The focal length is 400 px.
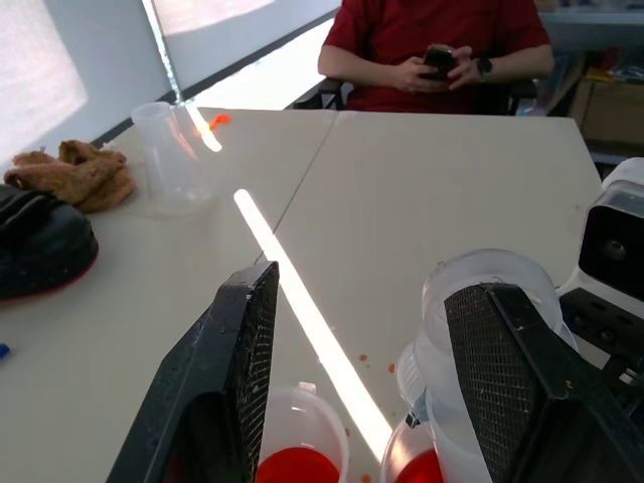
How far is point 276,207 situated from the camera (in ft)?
1.729

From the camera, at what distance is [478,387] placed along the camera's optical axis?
0.084 m

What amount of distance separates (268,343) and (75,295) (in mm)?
436

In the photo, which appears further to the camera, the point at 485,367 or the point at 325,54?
the point at 325,54

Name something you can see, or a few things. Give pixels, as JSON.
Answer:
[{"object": "red shirt", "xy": [434, 40]}]

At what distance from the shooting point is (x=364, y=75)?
1.154 m

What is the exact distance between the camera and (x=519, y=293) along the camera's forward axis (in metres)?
0.079

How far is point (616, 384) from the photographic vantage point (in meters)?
0.152

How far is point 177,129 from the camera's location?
505 mm

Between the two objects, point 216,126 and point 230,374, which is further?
point 216,126

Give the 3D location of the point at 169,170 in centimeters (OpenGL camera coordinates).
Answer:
(-19.5, 9.4, -50.8)

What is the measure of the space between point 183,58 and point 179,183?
769 mm

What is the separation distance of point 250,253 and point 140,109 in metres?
0.224

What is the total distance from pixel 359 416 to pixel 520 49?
3.794 feet

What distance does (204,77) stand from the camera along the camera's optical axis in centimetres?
119.7

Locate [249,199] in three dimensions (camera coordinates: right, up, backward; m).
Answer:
(-0.100, 0.061, -0.547)

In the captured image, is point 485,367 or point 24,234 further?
point 24,234

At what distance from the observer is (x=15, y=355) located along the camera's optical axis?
0.379 meters
